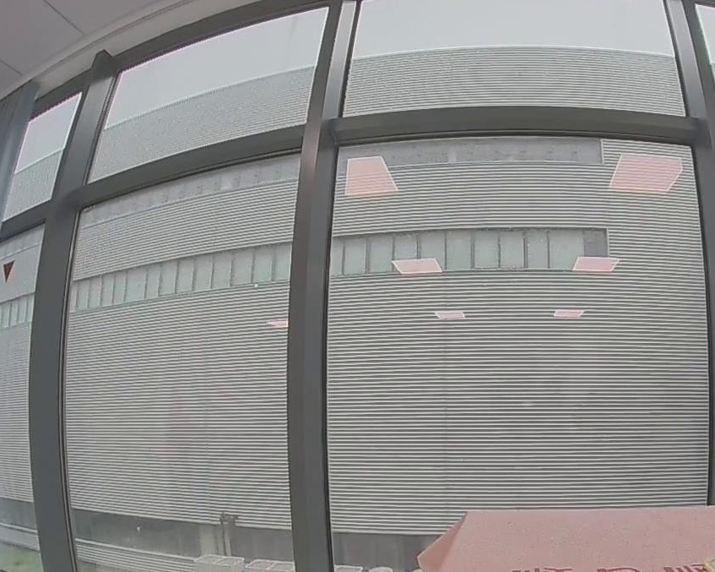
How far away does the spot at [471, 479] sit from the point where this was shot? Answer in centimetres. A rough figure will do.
136 centimeters
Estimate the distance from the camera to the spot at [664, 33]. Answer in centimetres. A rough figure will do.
160 centimeters
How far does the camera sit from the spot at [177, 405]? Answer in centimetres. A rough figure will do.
179 centimeters
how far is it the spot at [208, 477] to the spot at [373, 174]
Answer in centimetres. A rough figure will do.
133 centimeters
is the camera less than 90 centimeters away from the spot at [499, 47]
No
